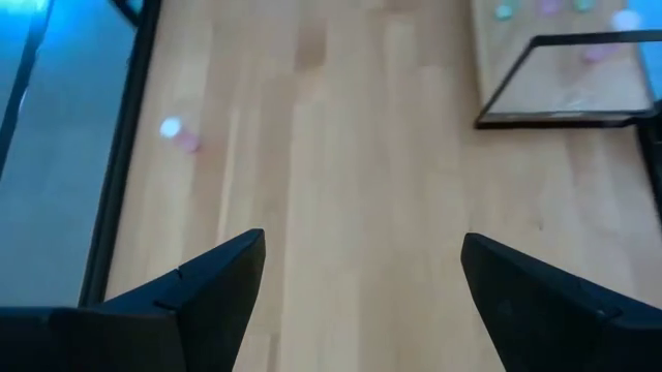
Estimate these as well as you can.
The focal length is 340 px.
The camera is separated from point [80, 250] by 132.8 cm.
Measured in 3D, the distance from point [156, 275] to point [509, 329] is 46.6 cm.
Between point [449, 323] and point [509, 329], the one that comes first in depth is point [509, 329].
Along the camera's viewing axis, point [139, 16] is 55.3 cm out.
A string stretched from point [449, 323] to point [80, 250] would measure 148.4 cm.
